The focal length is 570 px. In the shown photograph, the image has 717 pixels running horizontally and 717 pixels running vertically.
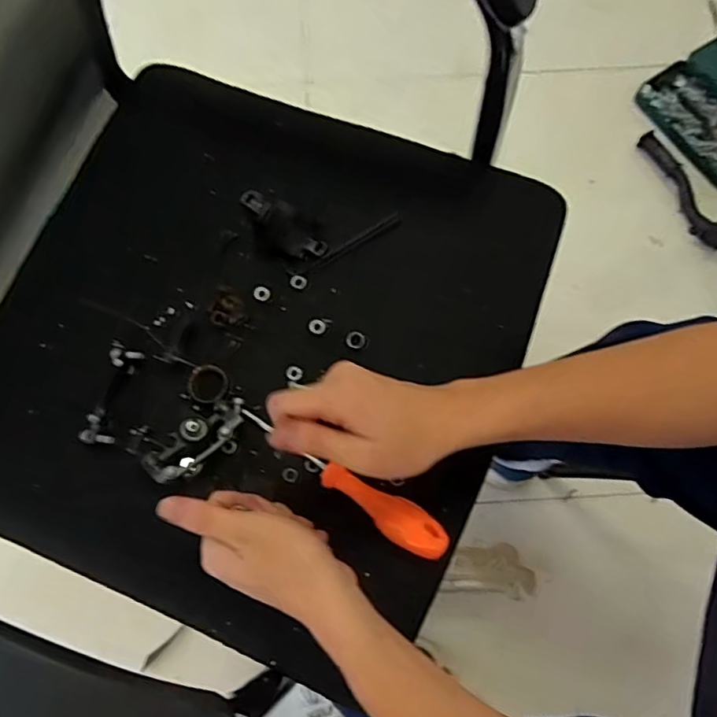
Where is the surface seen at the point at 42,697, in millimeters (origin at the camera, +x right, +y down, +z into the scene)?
(-132, 142, 214)

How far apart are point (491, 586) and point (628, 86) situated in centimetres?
96.2

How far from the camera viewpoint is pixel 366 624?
0.322 meters

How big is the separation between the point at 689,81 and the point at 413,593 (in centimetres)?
110.8

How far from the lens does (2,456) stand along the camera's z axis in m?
0.433

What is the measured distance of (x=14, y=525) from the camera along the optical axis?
1.403ft

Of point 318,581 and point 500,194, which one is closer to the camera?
point 318,581

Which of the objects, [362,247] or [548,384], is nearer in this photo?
[548,384]

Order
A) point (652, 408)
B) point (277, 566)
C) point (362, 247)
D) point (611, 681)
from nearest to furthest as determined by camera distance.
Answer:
1. point (277, 566)
2. point (652, 408)
3. point (362, 247)
4. point (611, 681)

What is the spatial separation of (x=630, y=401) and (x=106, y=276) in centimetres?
42.2

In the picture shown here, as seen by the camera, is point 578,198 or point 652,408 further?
point 578,198

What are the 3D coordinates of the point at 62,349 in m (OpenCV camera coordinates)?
(-0.255, -0.008, 0.468)

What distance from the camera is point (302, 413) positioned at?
13.26 inches

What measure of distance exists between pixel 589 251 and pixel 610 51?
0.439 meters

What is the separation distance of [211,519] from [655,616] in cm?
77.4

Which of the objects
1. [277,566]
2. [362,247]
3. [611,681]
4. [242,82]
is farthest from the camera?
[242,82]

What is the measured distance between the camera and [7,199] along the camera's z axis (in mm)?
537

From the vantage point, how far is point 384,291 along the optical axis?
1.651 ft

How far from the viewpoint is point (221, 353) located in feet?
1.574

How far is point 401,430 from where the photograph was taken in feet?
1.138

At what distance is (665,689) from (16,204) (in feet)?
3.375

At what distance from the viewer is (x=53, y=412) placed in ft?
1.473

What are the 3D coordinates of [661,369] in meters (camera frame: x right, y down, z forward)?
(0.184, 0.009, 0.371)
